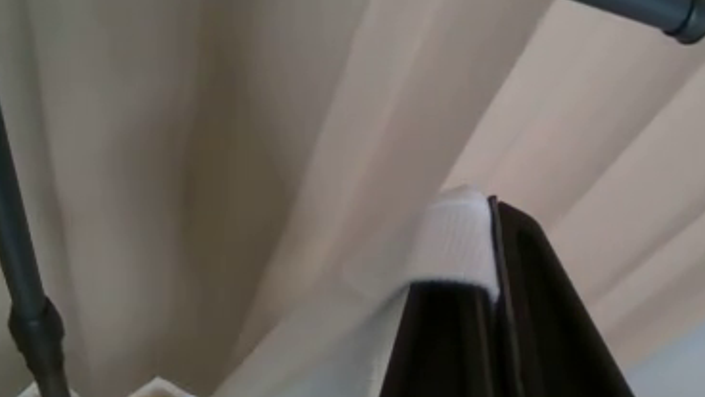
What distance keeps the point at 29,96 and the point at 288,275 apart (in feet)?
1.342

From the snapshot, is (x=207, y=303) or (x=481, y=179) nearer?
(x=481, y=179)

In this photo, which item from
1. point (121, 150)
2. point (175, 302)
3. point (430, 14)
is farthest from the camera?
point (175, 302)

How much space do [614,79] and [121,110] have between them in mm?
476

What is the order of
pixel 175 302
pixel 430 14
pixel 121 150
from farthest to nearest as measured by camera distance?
pixel 175 302, pixel 121 150, pixel 430 14

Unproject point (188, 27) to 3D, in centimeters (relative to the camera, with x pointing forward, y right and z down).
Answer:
(54.8, -13.3, -14.1)

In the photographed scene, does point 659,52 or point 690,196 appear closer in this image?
point 659,52

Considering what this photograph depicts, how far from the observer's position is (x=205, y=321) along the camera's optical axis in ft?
3.390

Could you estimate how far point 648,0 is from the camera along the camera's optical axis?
247 mm

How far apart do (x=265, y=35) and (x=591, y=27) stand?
28.1 centimetres

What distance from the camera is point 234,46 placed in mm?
564

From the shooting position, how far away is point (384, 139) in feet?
2.160

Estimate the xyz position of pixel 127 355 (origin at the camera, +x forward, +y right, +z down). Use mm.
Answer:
(1127, -392, 278)

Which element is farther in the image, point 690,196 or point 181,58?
point 690,196

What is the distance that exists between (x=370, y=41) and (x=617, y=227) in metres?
0.447

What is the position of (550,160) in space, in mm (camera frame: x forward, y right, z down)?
(683, 225, -44)

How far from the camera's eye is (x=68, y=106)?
633 mm

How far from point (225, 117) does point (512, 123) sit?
29.0 cm

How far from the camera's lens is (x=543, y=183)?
715 millimetres

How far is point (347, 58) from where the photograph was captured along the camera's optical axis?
1.862ft

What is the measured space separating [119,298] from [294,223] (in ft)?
1.086

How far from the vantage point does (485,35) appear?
539 millimetres

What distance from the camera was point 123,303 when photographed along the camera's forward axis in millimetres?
976
